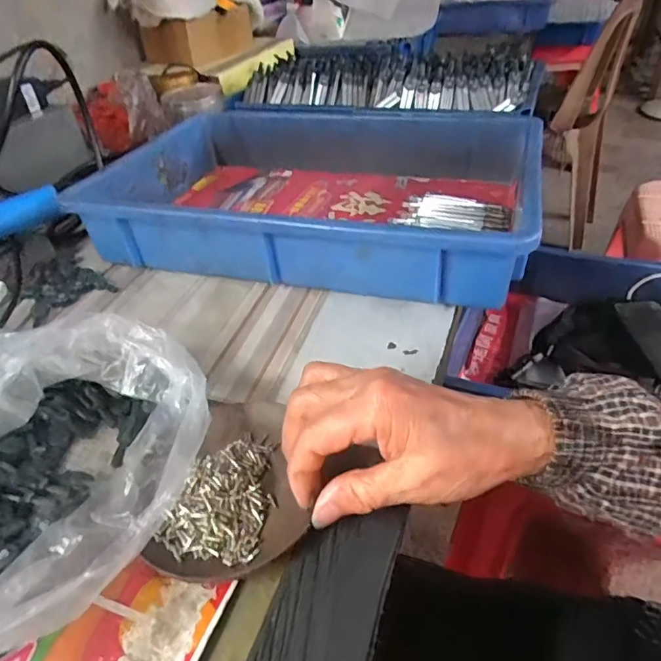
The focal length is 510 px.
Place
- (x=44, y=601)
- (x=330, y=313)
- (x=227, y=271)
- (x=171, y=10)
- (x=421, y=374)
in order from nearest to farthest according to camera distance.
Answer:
(x=44, y=601), (x=421, y=374), (x=330, y=313), (x=227, y=271), (x=171, y=10)

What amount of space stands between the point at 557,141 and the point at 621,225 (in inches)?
24.16

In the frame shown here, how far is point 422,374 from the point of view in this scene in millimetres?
375

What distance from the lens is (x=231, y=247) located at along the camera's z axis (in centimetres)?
45.5

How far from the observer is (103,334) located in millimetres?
354

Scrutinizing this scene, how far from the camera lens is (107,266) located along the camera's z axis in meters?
0.531

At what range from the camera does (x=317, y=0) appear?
1063 mm

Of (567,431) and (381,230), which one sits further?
(381,230)

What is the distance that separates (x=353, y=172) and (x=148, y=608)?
56.8 centimetres

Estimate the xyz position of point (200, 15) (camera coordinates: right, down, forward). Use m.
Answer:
(-0.210, -0.510, 0.825)

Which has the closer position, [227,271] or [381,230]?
[381,230]

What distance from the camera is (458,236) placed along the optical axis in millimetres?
373

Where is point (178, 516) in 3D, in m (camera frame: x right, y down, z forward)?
(-0.083, 0.102, 0.279)

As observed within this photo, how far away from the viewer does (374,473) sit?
0.253m

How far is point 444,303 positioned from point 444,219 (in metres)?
0.141

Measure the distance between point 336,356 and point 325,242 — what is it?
0.095 m

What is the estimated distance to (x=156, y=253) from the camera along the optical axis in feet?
1.626

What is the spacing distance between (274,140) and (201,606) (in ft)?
1.889

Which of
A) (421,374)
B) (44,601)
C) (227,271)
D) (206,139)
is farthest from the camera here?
(206,139)

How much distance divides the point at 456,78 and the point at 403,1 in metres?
0.514

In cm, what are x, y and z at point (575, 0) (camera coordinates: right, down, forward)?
(94.8, -127.5, 197.1)

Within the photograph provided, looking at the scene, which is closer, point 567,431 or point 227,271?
point 567,431

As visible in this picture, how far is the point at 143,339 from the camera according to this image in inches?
14.00
